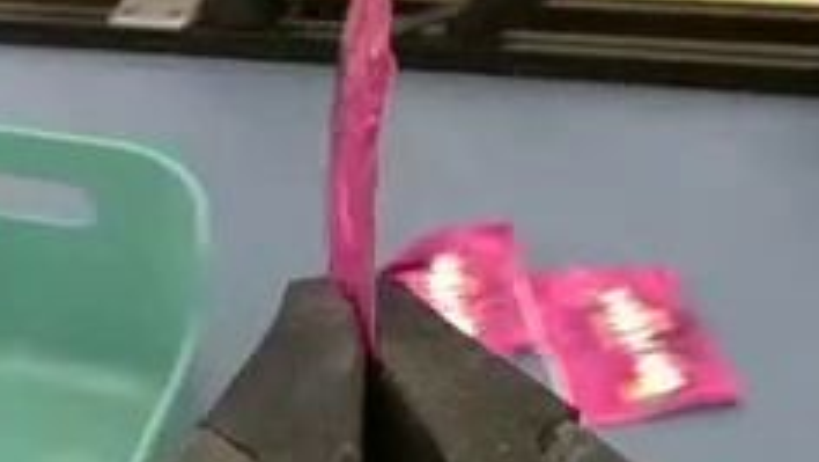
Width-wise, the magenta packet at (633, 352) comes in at 3in.
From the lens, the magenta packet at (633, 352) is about 19in away.
